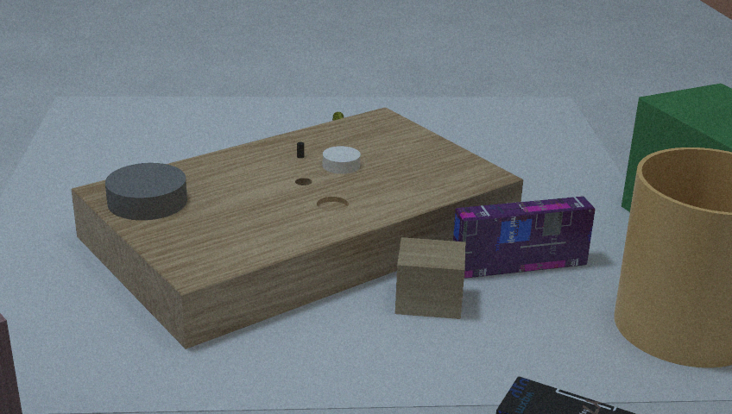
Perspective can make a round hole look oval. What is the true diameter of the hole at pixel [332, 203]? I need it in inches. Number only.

0.7

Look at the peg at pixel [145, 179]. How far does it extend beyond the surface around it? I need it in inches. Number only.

0.5

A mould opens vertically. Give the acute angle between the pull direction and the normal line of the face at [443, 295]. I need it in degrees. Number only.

90

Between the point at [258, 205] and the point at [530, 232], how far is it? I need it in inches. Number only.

5.6

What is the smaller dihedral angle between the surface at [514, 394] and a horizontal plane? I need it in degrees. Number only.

1

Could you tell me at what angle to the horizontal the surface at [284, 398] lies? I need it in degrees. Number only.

0

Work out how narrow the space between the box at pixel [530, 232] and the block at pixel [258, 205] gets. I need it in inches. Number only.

0.5

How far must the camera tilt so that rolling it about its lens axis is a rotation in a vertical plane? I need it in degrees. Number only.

28

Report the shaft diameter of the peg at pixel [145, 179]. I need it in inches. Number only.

1.6

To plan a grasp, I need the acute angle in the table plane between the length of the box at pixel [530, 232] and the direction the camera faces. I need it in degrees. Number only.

75

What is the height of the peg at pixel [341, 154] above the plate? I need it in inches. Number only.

0.3

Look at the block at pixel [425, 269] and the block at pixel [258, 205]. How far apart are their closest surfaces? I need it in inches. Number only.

0.4

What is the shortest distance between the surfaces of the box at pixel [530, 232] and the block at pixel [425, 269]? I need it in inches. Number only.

0.4

